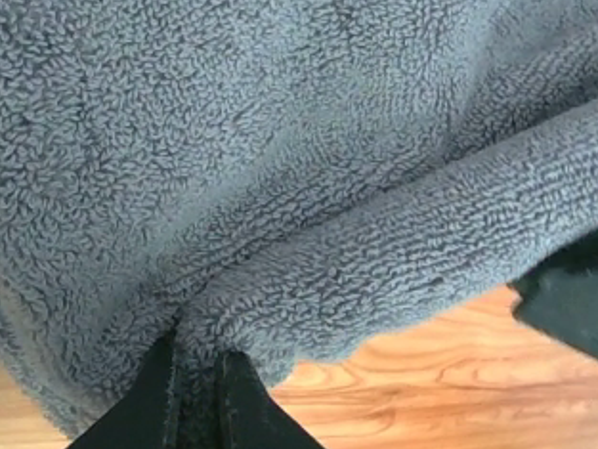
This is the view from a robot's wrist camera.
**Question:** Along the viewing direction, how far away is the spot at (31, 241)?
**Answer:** 11.9 centimeters

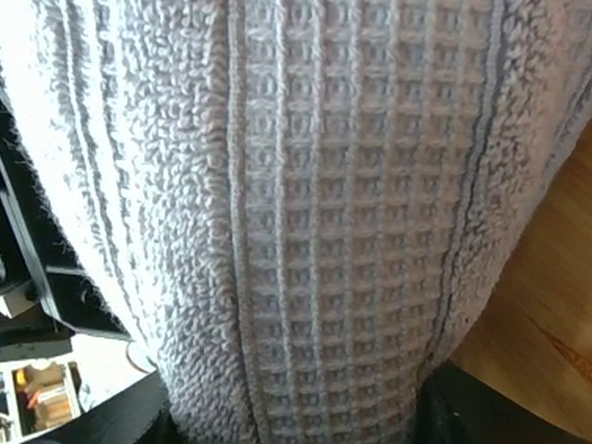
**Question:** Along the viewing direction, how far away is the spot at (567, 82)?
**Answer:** 8.6 centimeters

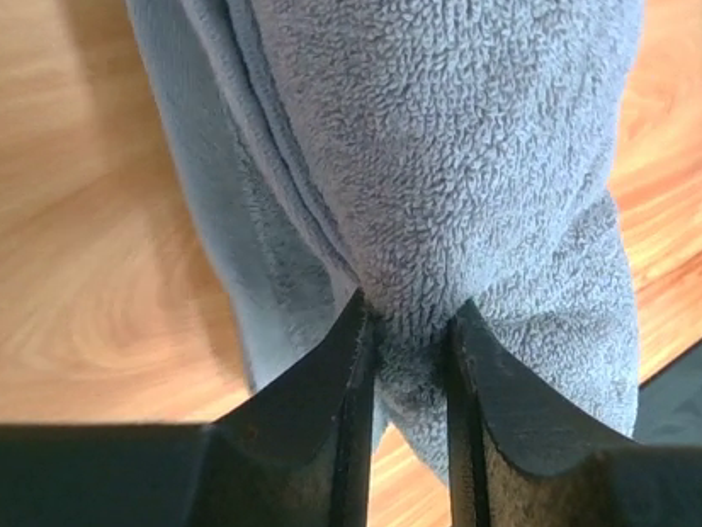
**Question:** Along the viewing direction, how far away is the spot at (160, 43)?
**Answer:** 14.8 centimeters

